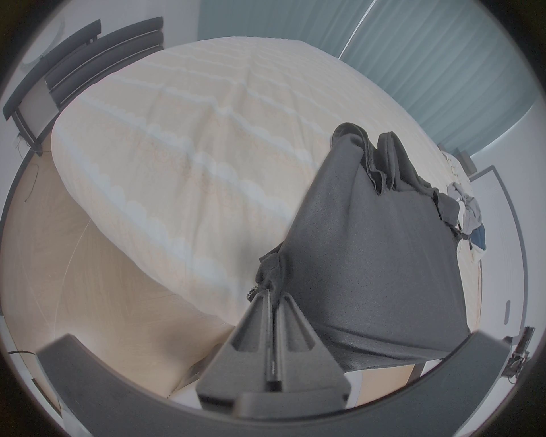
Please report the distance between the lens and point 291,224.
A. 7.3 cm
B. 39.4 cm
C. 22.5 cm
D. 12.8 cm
D. 12.8 cm
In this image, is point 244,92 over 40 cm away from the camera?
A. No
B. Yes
A. No
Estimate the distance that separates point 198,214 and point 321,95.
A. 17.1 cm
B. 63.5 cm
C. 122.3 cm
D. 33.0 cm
D. 33.0 cm
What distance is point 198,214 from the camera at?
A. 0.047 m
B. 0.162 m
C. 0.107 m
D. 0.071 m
C. 0.107 m
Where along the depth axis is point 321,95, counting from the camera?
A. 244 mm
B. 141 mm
A. 244 mm
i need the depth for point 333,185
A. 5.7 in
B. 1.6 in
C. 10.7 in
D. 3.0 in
A. 5.7 in
